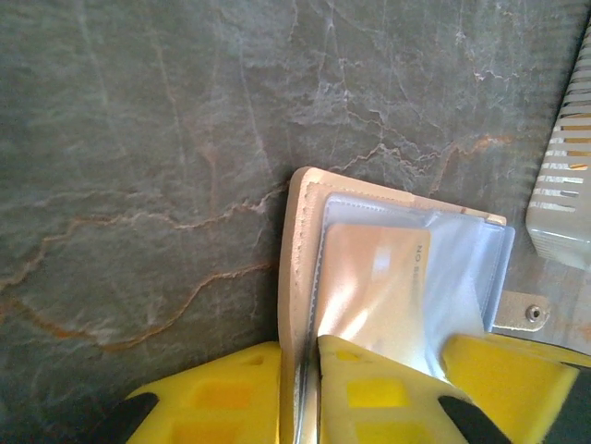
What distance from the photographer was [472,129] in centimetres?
15.8

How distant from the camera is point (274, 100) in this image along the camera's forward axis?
8.0cm

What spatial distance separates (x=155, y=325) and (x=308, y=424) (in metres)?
0.056

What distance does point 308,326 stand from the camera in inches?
3.76

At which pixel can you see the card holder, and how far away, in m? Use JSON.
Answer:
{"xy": [388, 268], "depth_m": 0.120}

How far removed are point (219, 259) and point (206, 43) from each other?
0.139 feet

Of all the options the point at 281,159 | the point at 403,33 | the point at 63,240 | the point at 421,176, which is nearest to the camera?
the point at 63,240

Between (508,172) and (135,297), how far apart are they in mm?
211

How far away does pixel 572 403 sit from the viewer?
11.6 centimetres

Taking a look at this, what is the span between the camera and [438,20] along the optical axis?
12.2cm

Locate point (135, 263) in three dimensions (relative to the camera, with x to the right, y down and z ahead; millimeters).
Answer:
(-28, 7, 65)

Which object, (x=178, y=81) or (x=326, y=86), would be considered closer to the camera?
(x=178, y=81)

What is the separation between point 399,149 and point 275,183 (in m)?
0.055

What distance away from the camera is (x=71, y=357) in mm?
60

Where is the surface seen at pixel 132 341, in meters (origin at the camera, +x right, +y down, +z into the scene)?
(-0.030, 0.022, 0.067)

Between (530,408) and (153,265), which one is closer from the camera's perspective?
(153,265)

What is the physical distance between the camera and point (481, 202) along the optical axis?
0.604 ft

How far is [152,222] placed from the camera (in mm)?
66
